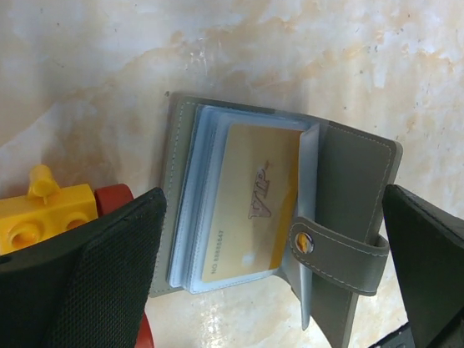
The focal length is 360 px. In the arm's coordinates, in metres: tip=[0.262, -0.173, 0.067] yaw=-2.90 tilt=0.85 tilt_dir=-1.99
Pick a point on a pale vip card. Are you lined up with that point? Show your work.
Pale vip card: at (256, 194)
Going straight down, the gripper lands at: (241, 176)
Error right in the image ≈ 0.008 m
Error up in the image ≈ -0.010 m
Image right, in the arm's axes = (cos(yaw), sin(yaw)) = (cos(-2.90), sin(-2.90)) = (-0.971, -0.239)
Image up, in the arm's axes = (-sin(yaw), cos(yaw)) = (0.239, -0.971)
Move = error right × image right + error up × image up = 0.008 × (-0.971, -0.239) + (-0.010) × (0.239, -0.971) = (-0.010, 0.008) m
New position = tip + move = (0.262, -0.173) + (-0.010, 0.008) = (0.252, -0.165) m
Length of the move = √((-0.010)² + 0.008²) = 0.013 m
Lined up (within 0.02 m)? 0.013 < 0.02, so yes
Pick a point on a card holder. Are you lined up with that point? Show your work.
Card holder: at (337, 245)
Going straight down, the gripper lands at: (241, 176)
Error right in the image ≈ 0.021 m
Error up in the image ≈ -0.023 m
Image right, in the arm's axes = (cos(yaw), sin(yaw)) = (cos(-2.90), sin(-2.90)) = (-0.971, -0.239)
Image up, in the arm's axes = (-sin(yaw), cos(yaw)) = (0.239, -0.971)
Move = error right × image right + error up × image up = 0.021 × (-0.971, -0.239) + (-0.023) × (0.239, -0.971) = (-0.026, 0.017) m
New position = tip + move = (0.262, -0.173) + (-0.026, 0.017) = (0.236, -0.156) m
Length of the move = √((-0.026)² + 0.017²) = 0.031 m
Lined up (within 0.02 m)? 0.031 ≥ 0.02, so no
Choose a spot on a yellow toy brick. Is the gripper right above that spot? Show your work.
Yellow toy brick: at (32, 218)
Going straight down, the gripper lands at: (241, 176)
Error right in the image ≈ -0.084 m
Error up in the image ≈ 0.000 m
Image right, in the arm's axes = (cos(yaw), sin(yaw)) = (cos(-2.90), sin(-2.90)) = (-0.971, -0.239)
Image up, in the arm's axes = (-sin(yaw), cos(yaw)) = (0.239, -0.971)
Move = error right × image right + error up × image up = -0.084 × (-0.971, -0.239) + 0.000 × (0.239, -0.971) = (0.082, 0.020) m
New position = tip + move = (0.262, -0.173) + (0.082, 0.020) = (0.344, -0.153) m
Length of the move = √(0.082² + 0.020²) = 0.084 m
Lined up (within 0.02 m)? 0.084 ≥ 0.02, so no
